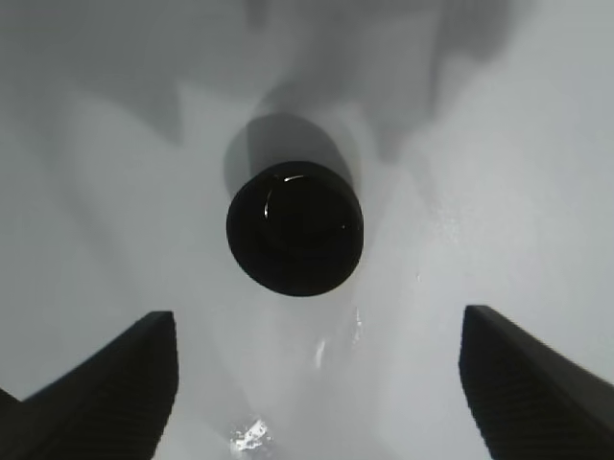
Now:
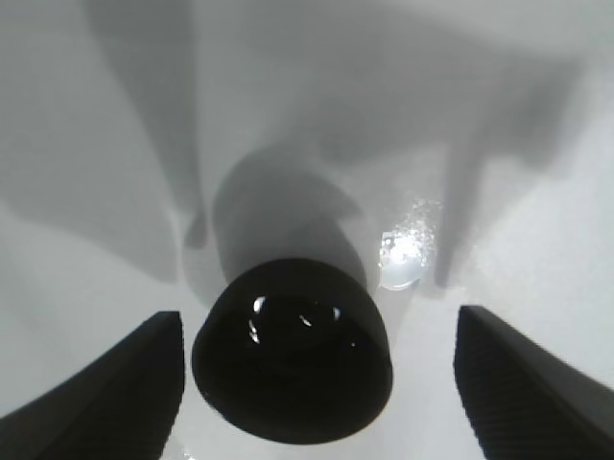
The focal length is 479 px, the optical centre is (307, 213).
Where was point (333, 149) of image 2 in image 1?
[335, 85]
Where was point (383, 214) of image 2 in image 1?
[370, 137]
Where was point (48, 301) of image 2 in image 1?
[121, 201]
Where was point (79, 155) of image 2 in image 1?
[157, 85]
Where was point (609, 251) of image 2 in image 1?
[535, 172]
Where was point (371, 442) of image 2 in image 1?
[357, 337]
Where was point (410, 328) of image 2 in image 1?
[388, 233]
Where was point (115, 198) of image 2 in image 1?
[179, 119]
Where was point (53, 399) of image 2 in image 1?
on the gripper
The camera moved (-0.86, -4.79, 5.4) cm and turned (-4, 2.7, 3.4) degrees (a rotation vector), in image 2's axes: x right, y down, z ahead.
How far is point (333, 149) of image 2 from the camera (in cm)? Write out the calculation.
Match in image 1: (335, 85)
Lens distortion: small
With the camera's turn undone = (335, 85) rotated by (4, -2.7, -3.4) degrees = (304, 48)
Disparity in y = 48 − 149 = -101 px
Pixels from centre = 48 − 213 = -165 px
Depth = (focal length × move down − pixels from centre × move ahead) ÷ disparity = (479 × (-4.79) − (-165) × 5.4) ÷ (-101) = (-2294.41 − (-891)) ÷ (-101) = -1403.41 ÷ (-101) = 13.9 cm
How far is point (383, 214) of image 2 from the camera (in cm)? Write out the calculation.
Match in image 1: (370, 137)
Lens distortion: small
With the camera's turn undone = (370, 137) rotated by (4, -2.7, -3.4) degrees = (342, 100)
Disparity in y = 100 − 214 = -114 px
Pixels from centre = 100 − 213 = -113 px
Depth = (focal length × move down − pixels from centre × move ahead) ÷ disparity = (479 × (-4.79) − (-113) × 5.4) ÷ (-114) = (-2294.41 − (-610.2)) ÷ (-114) = -1684.21 ÷ (-114) = 14.8 cm
